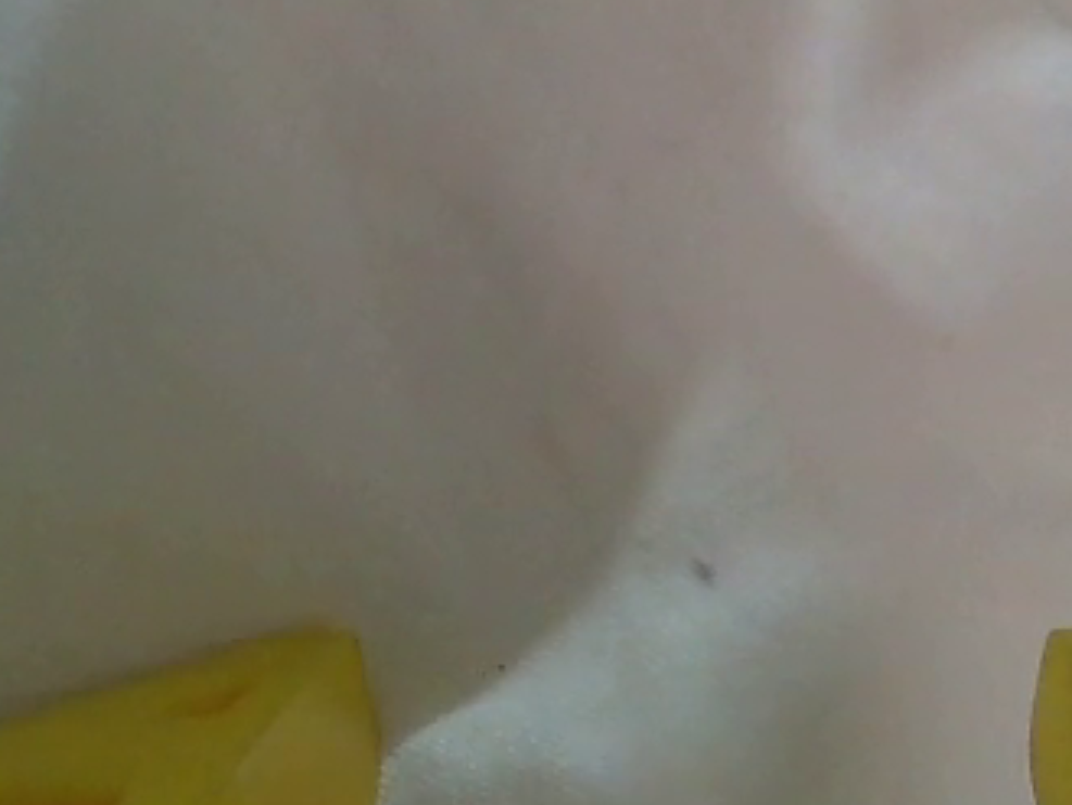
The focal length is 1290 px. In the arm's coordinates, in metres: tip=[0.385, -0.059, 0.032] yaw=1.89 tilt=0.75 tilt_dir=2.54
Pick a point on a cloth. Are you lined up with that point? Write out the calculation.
Cloth: at (698, 92)
Spot straight below the gripper: (588, 640)
Gap right in the picture ~ 0.011 m
Gap up in the picture ~ 0.046 m
Picture right, in the arm's axes = (cos(yaw), sin(yaw)) = (cos(1.89), sin(1.89)) = (-0.314, 0.949)
Picture up, in the arm's axes = (-sin(yaw), cos(yaw)) = (-0.949, -0.314)
Move = gap right * picture right + gap up * picture up = 0.011 * (-0.314, 0.949) + 0.046 * (-0.949, -0.314) = (-0.047, -0.004) m
Target = tip + move = (0.385, -0.059) + (-0.047, -0.004) = (0.338, -0.063) m
Distance to move = sqrt((-0.047)**2 + (-0.004)**2) = 0.047 m
Lined up (within 0.02 m)? 0.047 >= 0.02, so no
